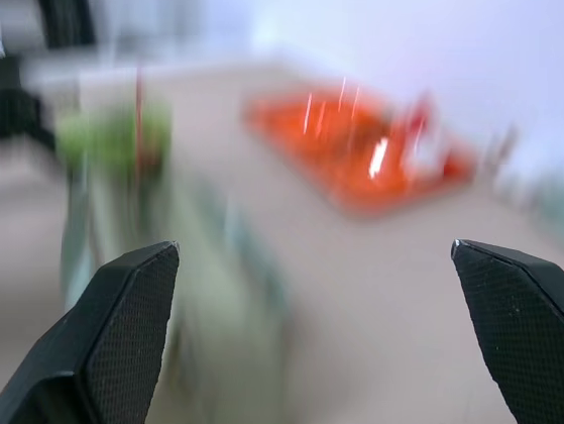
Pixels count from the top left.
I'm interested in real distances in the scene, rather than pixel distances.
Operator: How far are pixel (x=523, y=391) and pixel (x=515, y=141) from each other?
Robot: 618 millimetres
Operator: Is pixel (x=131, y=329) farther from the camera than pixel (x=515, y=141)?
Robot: no
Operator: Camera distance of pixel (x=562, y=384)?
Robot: 64 millimetres
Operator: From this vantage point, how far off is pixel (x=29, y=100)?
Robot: 322 millimetres
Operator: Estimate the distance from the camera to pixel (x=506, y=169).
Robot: 556 millimetres
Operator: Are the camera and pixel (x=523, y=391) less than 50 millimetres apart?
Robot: no
